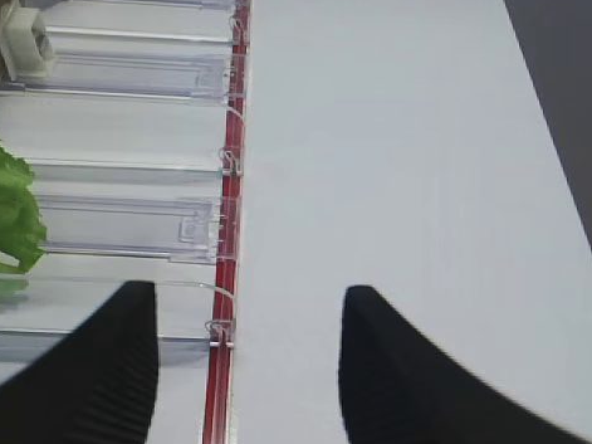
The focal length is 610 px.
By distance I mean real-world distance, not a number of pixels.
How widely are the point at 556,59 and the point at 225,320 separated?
506 mm

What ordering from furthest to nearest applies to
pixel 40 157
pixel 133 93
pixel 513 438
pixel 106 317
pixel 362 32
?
pixel 362 32 > pixel 133 93 > pixel 40 157 > pixel 106 317 > pixel 513 438

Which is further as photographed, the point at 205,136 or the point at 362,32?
the point at 362,32

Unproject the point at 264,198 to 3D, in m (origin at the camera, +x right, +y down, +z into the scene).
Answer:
(-0.018, -0.014, 0.355)

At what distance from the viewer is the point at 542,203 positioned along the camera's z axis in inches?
14.79

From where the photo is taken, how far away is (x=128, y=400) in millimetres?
98

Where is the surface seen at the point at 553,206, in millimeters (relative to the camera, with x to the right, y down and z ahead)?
(152, -9, 375)

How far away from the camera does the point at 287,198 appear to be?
0.357 metres

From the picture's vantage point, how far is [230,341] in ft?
0.998

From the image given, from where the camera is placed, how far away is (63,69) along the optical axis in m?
0.394

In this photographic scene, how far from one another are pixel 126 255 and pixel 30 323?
0.057m

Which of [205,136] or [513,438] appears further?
[205,136]

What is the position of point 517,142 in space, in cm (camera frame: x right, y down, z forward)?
(14.1, -5.1, 40.1)

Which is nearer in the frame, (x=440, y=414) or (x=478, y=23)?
(x=440, y=414)

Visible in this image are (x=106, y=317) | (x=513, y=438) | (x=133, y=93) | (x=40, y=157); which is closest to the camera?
(x=513, y=438)

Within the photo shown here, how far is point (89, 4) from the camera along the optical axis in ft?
1.422

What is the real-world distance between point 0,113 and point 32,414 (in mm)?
345

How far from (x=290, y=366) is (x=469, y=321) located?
0.096m

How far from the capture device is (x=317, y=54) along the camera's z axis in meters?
0.429

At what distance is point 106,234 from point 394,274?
15.7cm

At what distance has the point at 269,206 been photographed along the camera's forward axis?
1.156 ft

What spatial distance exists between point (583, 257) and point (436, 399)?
1.023 ft

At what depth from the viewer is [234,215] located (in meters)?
0.345
